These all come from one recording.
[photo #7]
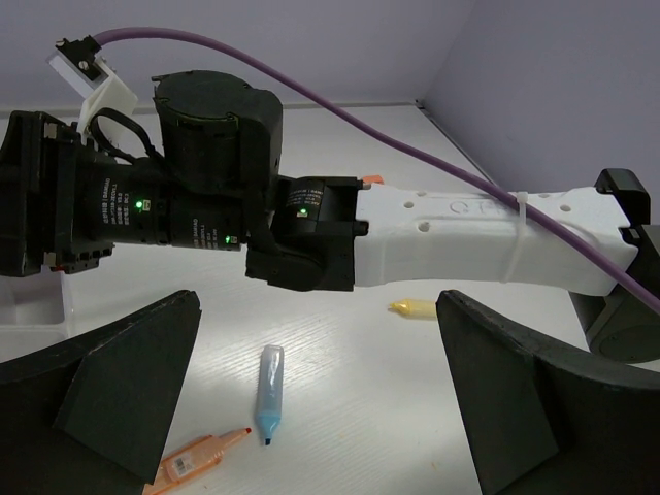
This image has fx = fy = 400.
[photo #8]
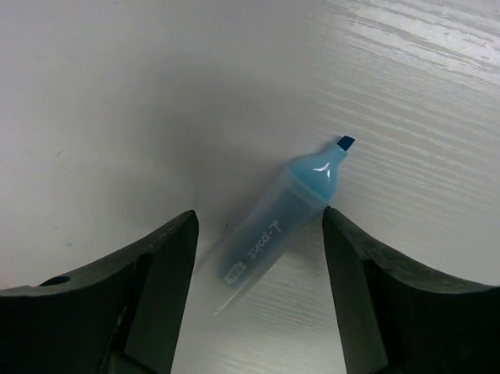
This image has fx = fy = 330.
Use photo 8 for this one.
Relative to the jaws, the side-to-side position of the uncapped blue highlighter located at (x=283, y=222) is 0.011 metres to the right.
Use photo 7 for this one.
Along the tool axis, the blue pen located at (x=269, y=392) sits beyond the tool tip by 0.068 metres.
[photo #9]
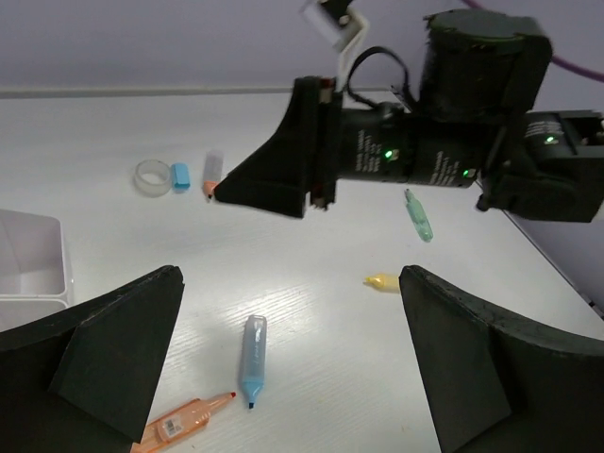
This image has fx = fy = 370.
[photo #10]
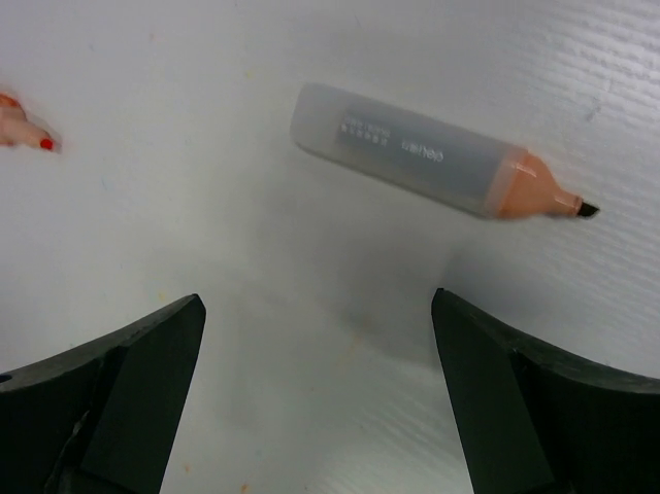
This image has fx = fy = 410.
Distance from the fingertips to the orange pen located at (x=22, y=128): 0.187 metres.
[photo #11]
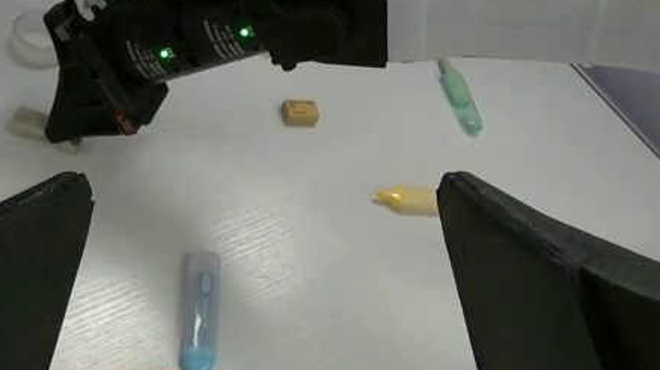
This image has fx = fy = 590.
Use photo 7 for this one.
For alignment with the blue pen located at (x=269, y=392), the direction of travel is left.
